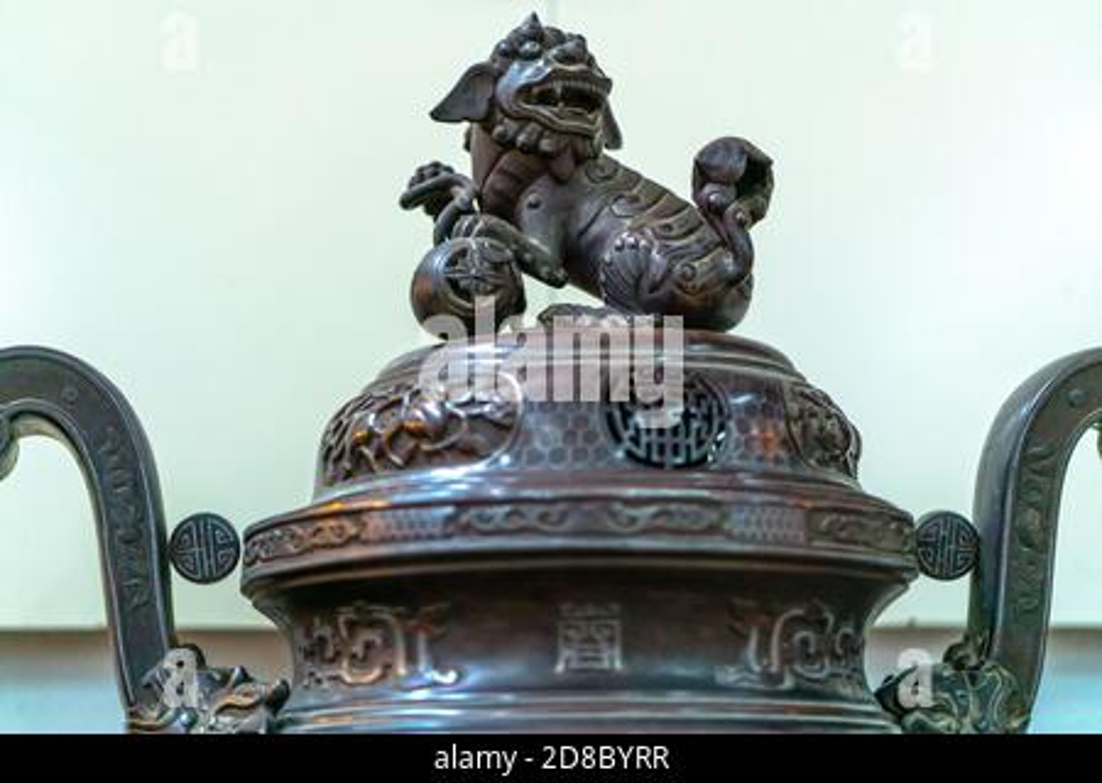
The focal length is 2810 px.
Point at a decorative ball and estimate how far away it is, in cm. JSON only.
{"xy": [466, 287], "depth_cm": 153.9}
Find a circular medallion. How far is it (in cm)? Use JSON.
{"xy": [672, 426], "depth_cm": 146.2}
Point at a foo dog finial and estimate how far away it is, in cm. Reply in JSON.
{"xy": [579, 201], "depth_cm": 161.5}
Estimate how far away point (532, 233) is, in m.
1.61
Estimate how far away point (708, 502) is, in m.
1.43
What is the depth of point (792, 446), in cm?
150.0
